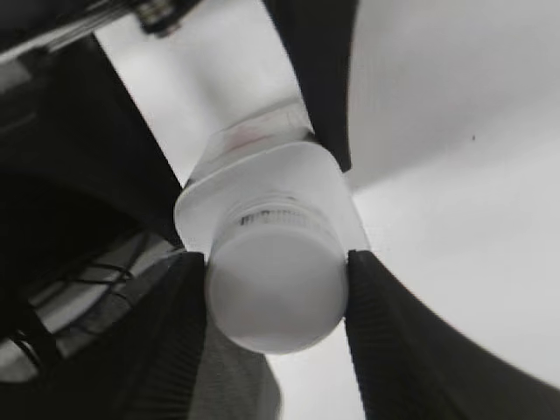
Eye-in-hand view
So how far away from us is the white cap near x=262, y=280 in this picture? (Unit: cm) 11.3 centimetres
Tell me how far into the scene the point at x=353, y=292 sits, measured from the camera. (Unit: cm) 10.9 centimetres
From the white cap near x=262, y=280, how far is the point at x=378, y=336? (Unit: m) 0.035 metres
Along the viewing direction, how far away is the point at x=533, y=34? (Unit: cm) 20.7 centimetres
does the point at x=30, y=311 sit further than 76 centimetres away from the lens no
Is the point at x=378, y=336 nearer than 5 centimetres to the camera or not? no
